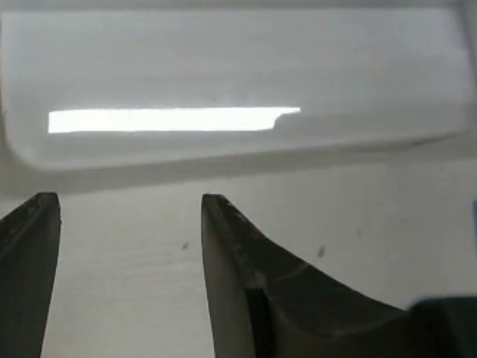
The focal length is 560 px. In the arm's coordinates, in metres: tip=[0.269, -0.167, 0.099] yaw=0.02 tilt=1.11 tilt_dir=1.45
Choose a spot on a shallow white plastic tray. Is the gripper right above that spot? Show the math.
Shallow white plastic tray: pixel (250, 51)
Going straight down, the gripper lands at: (81, 227)
Error right in the image ≈ 0.081 m
Error up in the image ≈ 0.086 m
Image right, in the arm's axes = (cos(yaw), sin(yaw)) = (cos(0.02), sin(0.02)) = (1.000, 0.020)
Image up, in the arm's axes = (-sin(yaw), cos(yaw)) = (-0.020, 1.000)
Move = error right × image right + error up × image up = 0.081 × (1.000, 0.020) + 0.086 × (-0.020, 1.000) = (0.079, 0.088) m
Goal = tip + move = (0.269, -0.167) + (0.079, 0.088) = (0.348, -0.079) m
Length of the move = √(0.079² + 0.088²) = 0.118 m
Lined up (within 0.02 m)? 0.118 ≥ 0.02, so no
